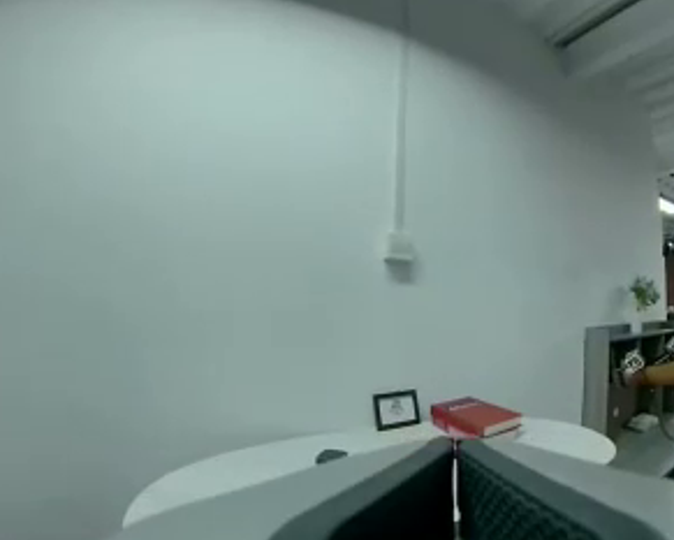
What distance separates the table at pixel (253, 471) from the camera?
79.5 centimeters or so.
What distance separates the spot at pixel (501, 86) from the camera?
132.4 centimeters or so.
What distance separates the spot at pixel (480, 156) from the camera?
126.0 centimeters or so.
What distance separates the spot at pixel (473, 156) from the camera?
125.1 centimeters or so.
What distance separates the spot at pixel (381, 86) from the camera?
117.0 centimeters or so.
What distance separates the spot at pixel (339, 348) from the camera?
106.7 centimeters or so.
